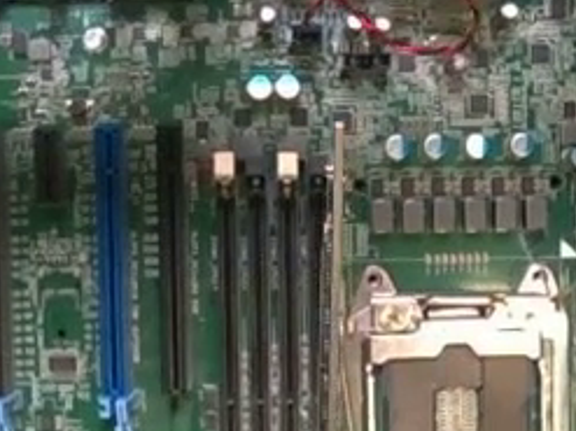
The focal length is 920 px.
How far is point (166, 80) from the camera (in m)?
0.32
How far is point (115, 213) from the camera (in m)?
0.31
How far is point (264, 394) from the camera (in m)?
0.32
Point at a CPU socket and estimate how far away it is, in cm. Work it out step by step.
Position in the image: (458, 378)
Edges: (362, 413), (567, 413)
Apparent size = 567 - 362 = 205 px
Real size ~ 7.2 cm
Depth = focal length * real size / apparent size = 920 * 7.2 / 205 = 32.3 cm
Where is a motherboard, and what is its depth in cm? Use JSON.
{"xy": [178, 297], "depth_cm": 31.1}
